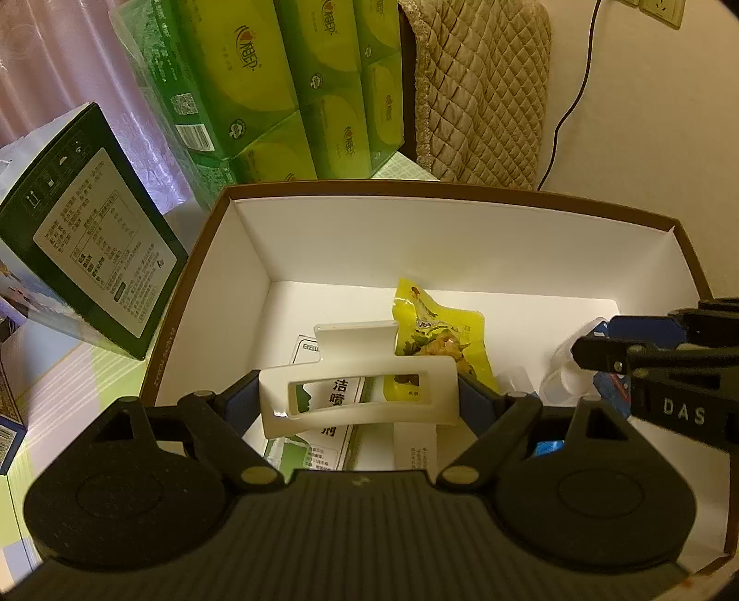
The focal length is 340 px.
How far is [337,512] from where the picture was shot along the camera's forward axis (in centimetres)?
5.1

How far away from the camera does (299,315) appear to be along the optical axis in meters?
0.289

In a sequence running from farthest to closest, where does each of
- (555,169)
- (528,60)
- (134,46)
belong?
(555,169) > (528,60) > (134,46)

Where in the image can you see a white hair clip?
[356,393]

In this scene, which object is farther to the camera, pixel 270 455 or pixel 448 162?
pixel 448 162

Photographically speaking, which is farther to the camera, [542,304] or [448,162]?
[448,162]

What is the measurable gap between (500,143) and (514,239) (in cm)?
47.4

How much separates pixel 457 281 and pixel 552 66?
61.7 centimetres

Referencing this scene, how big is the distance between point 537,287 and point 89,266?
365 mm

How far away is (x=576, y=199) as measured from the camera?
187mm

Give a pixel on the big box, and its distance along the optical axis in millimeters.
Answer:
(462,241), 234 millimeters

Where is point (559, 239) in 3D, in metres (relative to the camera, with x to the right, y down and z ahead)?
(0.142, -0.039, 0.216)

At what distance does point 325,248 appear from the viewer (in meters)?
0.260

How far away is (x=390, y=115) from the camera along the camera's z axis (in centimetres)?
35.4

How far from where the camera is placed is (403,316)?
243 mm

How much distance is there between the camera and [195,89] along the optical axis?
0.164 meters

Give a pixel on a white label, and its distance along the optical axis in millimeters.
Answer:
(93, 241), 200 millimeters

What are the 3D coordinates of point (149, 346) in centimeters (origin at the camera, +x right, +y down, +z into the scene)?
(-20.3, 4.9, 28.2)

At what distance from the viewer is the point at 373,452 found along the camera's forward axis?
224 millimetres

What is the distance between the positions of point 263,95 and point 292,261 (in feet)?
0.442
